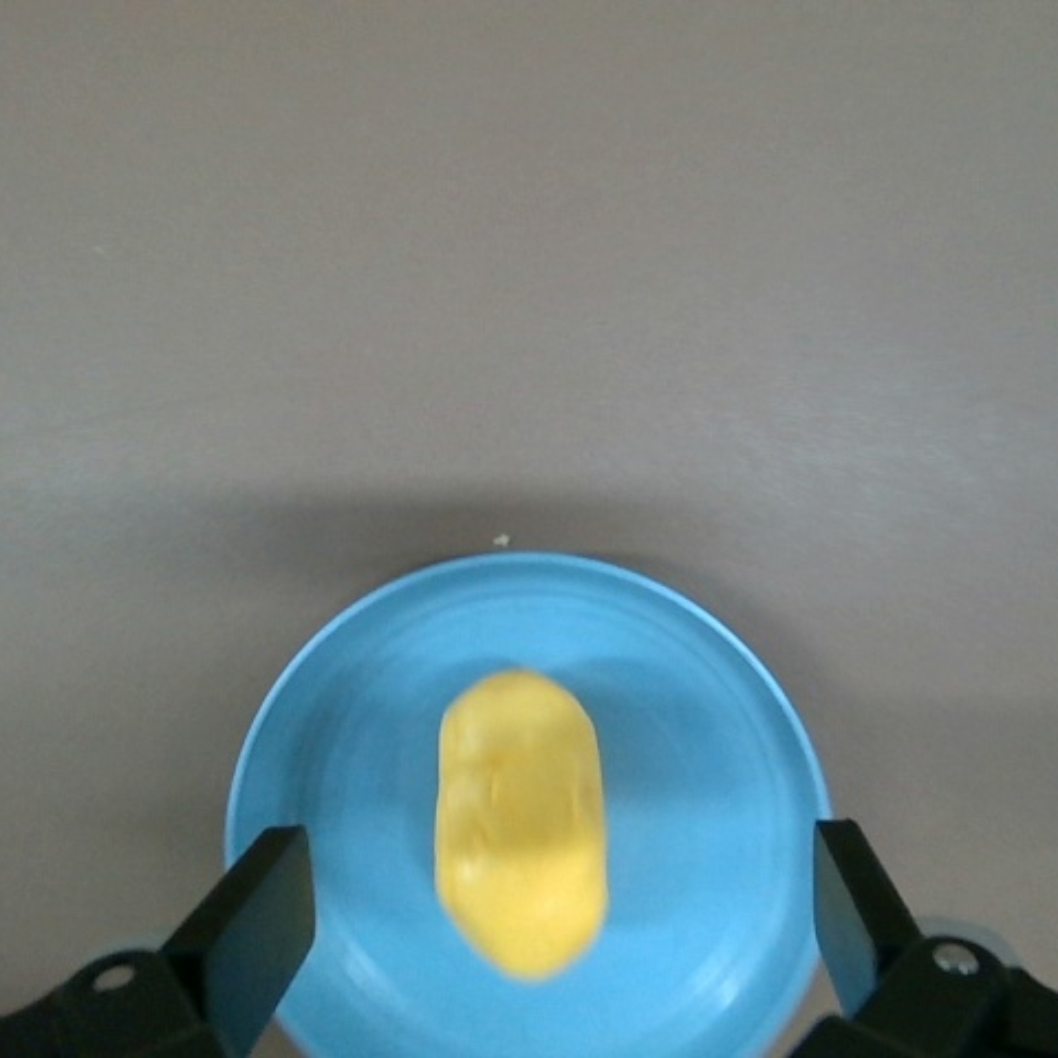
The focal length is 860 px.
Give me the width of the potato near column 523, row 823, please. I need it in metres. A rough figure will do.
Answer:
Just about 0.05m.
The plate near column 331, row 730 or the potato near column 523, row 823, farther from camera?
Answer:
The plate, it's more distant.
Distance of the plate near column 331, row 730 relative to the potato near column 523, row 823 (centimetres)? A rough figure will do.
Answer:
Estimated: 8cm.
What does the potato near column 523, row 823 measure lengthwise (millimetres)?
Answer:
close to 91mm
